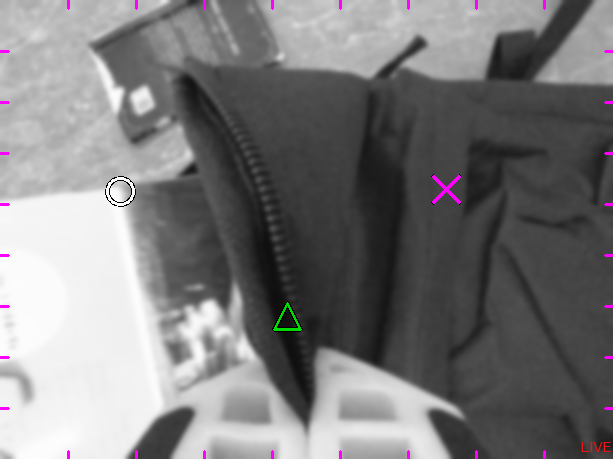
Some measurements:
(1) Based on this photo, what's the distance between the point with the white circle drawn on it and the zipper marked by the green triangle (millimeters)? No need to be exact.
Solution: 150 millimeters
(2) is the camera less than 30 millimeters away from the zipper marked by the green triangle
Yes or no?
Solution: no
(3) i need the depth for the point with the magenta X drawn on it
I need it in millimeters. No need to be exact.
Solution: 259 millimeters
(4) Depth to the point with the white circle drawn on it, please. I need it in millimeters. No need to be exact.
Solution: 185 millimeters
